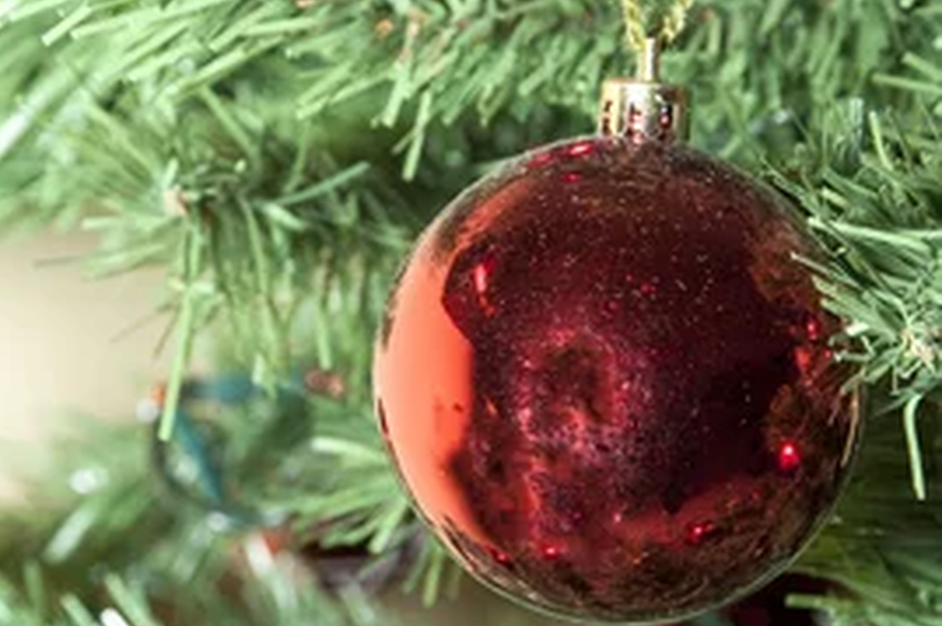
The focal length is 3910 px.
In the real world, how wide is the red ornament ball near top at pixel (614, 379)? In centimeters, please. Use a full sentence. -> In reality, the red ornament ball near top at pixel (614, 379) is 6.0 centimeters wide.
